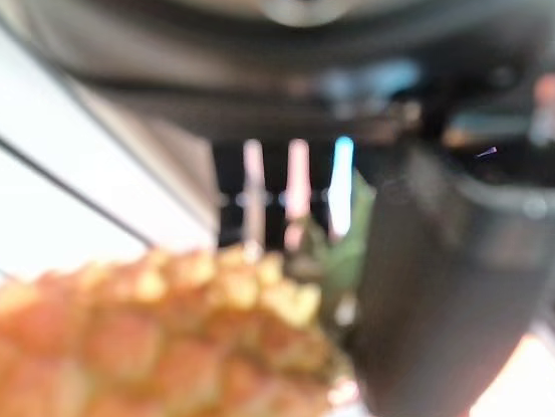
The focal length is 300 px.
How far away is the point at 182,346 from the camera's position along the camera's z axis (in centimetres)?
7.5

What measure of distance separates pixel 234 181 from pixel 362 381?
0.283 ft

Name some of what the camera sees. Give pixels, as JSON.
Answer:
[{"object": "fruit", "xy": [149, 369]}]

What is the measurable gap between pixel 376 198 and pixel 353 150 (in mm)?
76

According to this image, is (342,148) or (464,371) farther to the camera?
(342,148)

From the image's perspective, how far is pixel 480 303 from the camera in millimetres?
52

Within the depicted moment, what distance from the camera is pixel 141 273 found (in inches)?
3.39

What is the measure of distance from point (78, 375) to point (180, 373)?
20mm

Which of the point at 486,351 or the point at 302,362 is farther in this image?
the point at 302,362

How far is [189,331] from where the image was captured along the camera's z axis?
0.258ft

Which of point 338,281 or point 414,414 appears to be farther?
point 338,281

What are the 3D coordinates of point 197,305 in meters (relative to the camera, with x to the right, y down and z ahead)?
(-0.022, 0.027, 0.085)

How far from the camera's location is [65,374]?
0.062 meters

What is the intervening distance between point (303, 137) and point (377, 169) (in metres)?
0.019

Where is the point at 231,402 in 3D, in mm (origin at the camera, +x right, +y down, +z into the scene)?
(-11, 48, 72)

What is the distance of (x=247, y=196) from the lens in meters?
0.133

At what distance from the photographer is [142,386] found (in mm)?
67

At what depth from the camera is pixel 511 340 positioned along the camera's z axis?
0.182 feet
